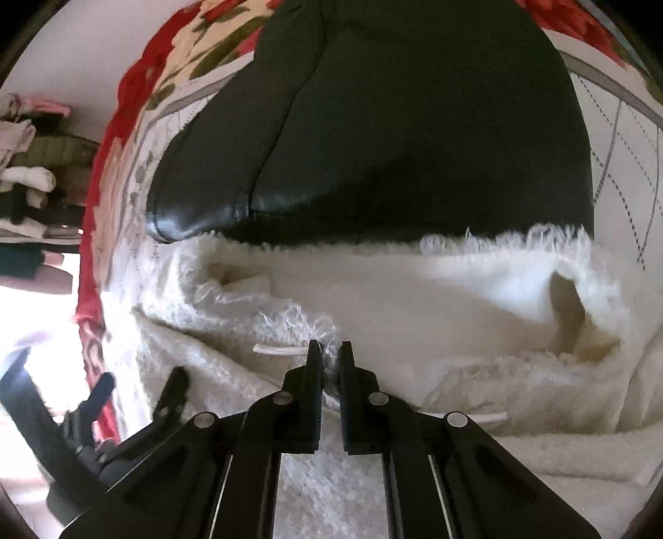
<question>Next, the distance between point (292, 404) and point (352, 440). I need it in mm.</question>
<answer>Estimated: 26 mm.</answer>
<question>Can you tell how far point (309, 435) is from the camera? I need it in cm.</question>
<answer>About 7.2 cm.</answer>
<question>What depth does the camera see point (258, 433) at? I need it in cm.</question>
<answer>Depth: 6.7 cm.</answer>
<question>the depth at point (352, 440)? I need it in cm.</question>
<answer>Approximately 6.8 cm.</answer>
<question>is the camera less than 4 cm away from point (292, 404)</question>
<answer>No</answer>
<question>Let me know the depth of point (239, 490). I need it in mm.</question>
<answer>I'd estimate 43 mm.</answer>
